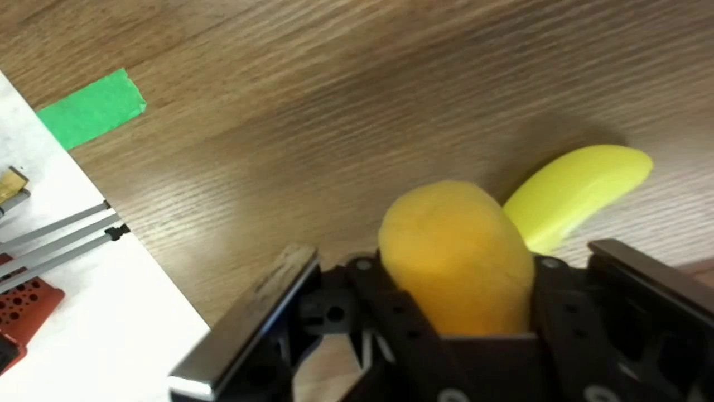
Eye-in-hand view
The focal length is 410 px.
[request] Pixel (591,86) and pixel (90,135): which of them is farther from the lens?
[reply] pixel (90,135)
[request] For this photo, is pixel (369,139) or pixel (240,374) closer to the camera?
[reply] pixel (240,374)
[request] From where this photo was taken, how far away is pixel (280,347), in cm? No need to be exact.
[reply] 11 cm
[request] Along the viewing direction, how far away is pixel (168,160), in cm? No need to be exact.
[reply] 24 cm
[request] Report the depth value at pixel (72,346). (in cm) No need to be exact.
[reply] 145 cm
